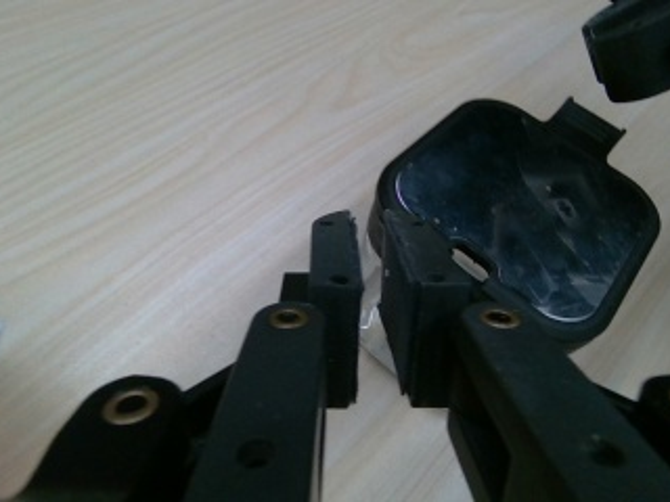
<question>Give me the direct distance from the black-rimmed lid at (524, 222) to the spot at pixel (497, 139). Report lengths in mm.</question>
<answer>About 33 mm</answer>
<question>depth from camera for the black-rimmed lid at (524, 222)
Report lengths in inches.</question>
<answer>About 5.1 in</answer>
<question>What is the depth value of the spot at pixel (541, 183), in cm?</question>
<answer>About 13.8 cm</answer>
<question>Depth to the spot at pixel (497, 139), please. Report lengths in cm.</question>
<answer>About 14.6 cm</answer>
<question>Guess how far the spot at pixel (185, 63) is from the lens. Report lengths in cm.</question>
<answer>About 27.9 cm</answer>
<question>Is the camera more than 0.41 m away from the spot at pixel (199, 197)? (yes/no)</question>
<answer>No</answer>
